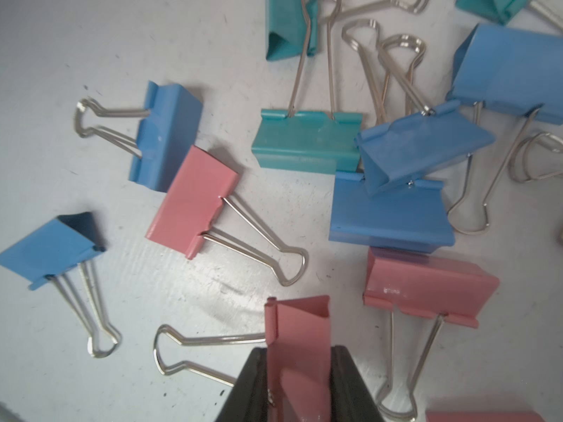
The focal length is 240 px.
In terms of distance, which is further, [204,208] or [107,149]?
[107,149]

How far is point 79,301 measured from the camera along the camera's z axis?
0.140 meters

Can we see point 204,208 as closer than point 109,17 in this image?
Yes

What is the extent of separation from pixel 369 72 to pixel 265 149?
59 mm

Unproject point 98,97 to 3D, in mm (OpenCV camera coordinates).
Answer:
(-106, -61, 139)

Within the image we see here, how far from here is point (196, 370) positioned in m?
0.128

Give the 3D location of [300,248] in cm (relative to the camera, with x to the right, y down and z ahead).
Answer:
(1.0, 1.8, 12.0)

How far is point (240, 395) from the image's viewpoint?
2.52 inches

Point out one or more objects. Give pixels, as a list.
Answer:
- upright pink binder clip (298,328)

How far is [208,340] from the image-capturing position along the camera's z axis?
12.8cm

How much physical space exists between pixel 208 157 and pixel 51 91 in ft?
0.376

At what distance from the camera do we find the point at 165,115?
0.377 feet

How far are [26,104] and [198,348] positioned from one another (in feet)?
0.566

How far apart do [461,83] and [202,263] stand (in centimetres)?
14.4

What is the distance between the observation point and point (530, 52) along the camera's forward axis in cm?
9.4

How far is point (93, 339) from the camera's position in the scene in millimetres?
138

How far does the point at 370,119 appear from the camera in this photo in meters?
0.115
